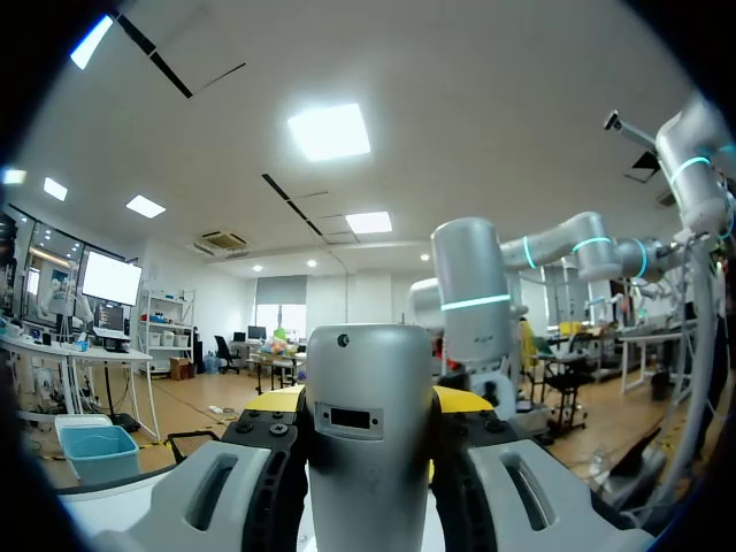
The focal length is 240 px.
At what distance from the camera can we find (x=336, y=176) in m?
2.422

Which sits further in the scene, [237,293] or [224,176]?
[237,293]

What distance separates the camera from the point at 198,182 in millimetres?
2094

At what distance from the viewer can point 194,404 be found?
2.175 metres

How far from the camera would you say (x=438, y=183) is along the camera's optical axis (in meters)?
2.564

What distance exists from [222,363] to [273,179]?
433.1 centimetres

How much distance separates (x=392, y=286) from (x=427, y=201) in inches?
104.13

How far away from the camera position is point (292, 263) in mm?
4987

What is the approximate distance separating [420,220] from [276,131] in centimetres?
238.4

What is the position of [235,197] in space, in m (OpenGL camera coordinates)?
(-1.729, 1.094, -2.544)

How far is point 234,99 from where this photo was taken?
1.226 metres

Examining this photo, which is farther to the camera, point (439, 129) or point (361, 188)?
point (361, 188)

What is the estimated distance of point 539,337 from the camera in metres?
1.986

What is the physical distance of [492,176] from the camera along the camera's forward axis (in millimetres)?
2323

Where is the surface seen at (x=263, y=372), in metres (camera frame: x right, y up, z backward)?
(-2.274, -1.808, -4.455)

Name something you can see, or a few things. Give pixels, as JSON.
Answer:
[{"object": "probe", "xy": [368, 424]}]

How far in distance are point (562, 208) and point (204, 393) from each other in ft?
19.575

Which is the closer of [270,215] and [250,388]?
[270,215]
